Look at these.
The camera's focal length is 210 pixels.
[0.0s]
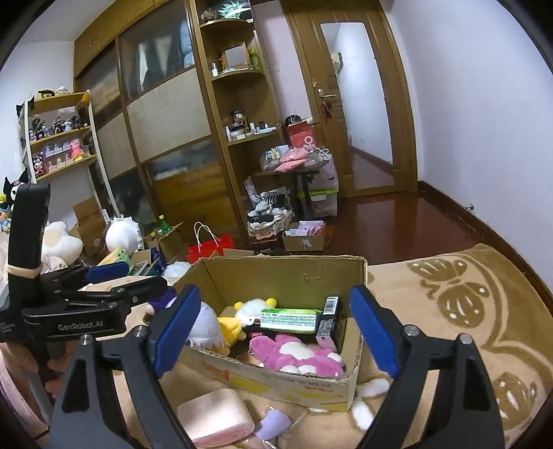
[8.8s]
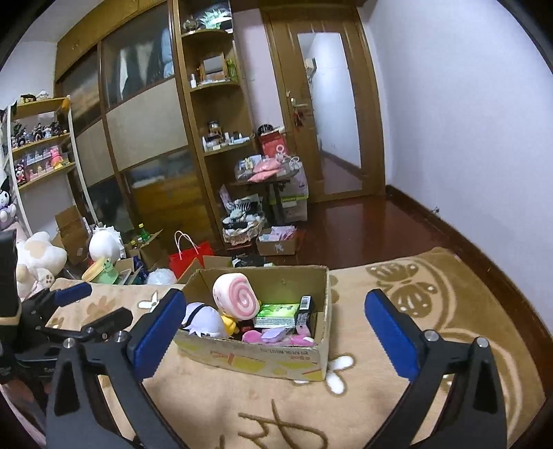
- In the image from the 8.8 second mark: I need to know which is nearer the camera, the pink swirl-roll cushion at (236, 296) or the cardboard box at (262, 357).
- the cardboard box
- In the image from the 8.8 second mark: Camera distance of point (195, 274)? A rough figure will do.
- 15 inches
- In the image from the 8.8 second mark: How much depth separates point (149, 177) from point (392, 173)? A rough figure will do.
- 18 inches
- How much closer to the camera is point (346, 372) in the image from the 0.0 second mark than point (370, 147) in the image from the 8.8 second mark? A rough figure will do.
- 61 inches
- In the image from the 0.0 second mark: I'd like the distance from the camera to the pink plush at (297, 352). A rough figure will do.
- 8 inches
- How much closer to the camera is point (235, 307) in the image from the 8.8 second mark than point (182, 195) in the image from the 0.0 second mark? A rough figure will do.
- 45 inches
